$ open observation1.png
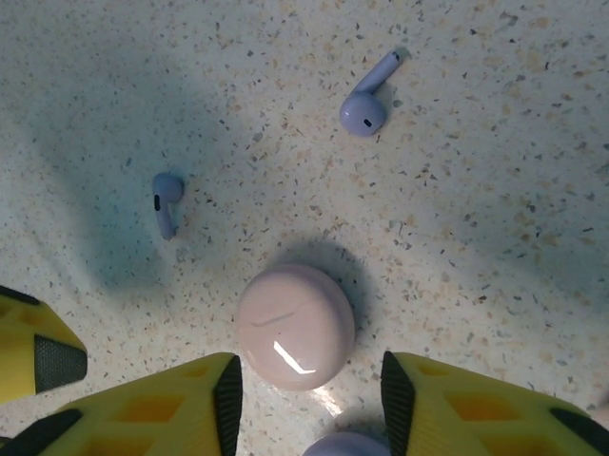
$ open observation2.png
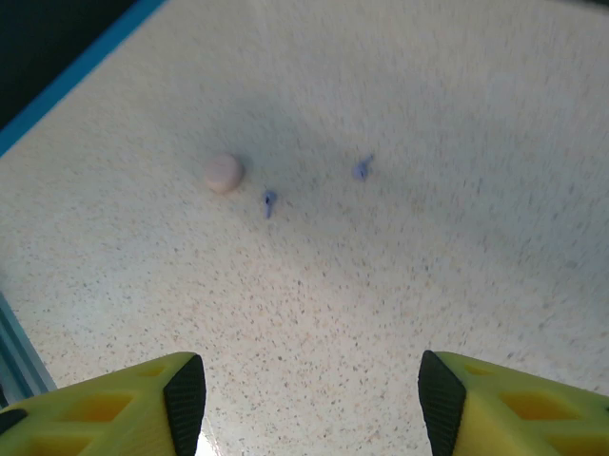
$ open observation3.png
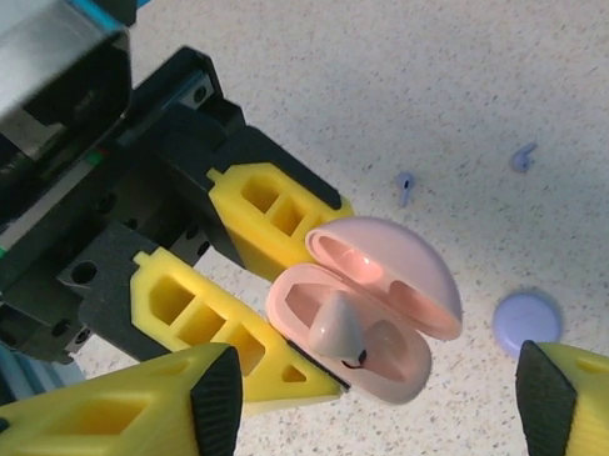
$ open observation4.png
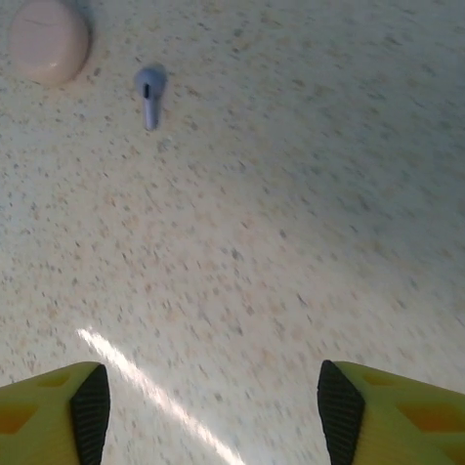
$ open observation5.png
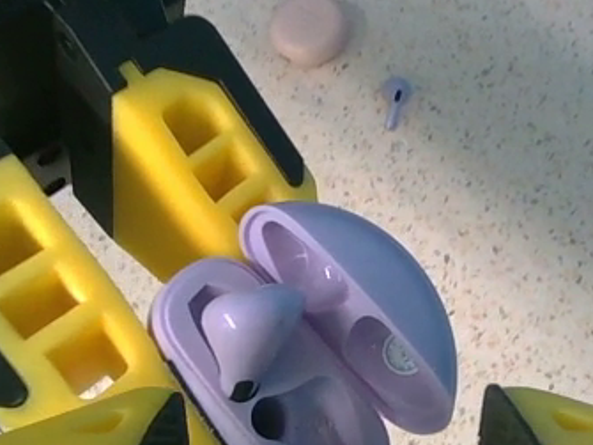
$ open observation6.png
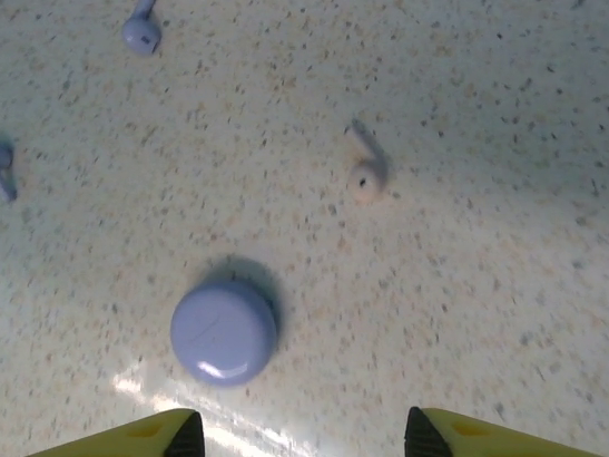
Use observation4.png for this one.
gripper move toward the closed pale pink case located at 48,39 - left 9.2 cm, up 7.8 cm, forward 17.2 cm
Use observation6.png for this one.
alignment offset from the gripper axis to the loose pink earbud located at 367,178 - right 2.7 cm, up 2.6 cm
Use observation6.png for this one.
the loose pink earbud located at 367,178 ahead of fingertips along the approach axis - 11.0 cm
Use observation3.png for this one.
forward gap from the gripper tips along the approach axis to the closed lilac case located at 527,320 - 21.0 cm
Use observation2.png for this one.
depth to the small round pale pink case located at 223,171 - 43.2 cm
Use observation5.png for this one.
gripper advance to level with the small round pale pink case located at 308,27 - 35.1 cm
